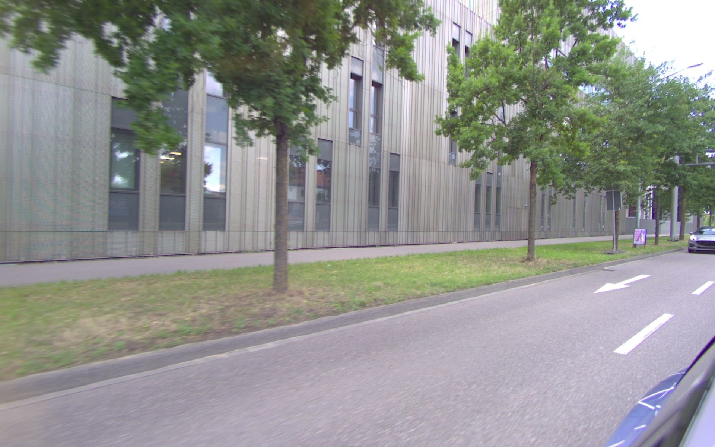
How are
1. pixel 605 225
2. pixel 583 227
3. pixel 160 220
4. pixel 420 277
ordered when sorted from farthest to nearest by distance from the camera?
pixel 605 225
pixel 583 227
pixel 160 220
pixel 420 277

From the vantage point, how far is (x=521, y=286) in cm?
881

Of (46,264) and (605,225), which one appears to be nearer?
(46,264)

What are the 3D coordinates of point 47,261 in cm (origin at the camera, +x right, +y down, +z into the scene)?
(-793, 106, 960)

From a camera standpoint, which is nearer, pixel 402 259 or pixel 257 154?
pixel 402 259

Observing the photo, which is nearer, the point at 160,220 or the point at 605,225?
the point at 160,220

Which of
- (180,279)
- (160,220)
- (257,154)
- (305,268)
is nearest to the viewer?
(180,279)

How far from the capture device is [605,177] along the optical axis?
694 inches

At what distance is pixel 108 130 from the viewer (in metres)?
10.4

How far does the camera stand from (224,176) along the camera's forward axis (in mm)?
12705

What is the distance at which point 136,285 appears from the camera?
7.14 m

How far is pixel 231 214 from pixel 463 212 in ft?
46.3

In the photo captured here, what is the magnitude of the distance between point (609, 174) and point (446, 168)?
7.66m

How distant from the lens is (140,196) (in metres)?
11.0

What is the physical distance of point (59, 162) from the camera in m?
9.71

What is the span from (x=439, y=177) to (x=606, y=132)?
8.11m

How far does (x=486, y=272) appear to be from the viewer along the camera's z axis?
1011 cm

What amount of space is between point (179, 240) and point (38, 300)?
19.2ft

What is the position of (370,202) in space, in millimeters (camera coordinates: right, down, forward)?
(859, -781, 17472)

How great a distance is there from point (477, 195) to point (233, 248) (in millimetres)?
16171

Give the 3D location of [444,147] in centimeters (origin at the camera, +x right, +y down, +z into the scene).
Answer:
(508, -384, 2054)

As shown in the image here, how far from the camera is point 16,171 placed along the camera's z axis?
9166 millimetres

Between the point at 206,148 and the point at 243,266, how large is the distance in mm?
4781
